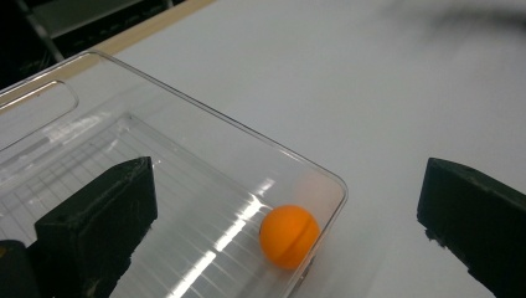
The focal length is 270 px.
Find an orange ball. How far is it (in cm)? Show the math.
Location: (289, 232)
Opposite edges: (269, 259), (303, 208)
Size in the image = √((303 - 269)² + (259 - 208)²) = 61 px
True size ≈ 3.8 cm
Distance from the camera = focal length · true size / size in the image = 270 · 3.8 / 61 = 16.8 cm
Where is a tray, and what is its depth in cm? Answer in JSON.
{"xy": [92, 116], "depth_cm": 30.7}
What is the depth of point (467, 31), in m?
0.387
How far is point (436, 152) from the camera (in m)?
0.253
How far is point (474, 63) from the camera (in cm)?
33.8
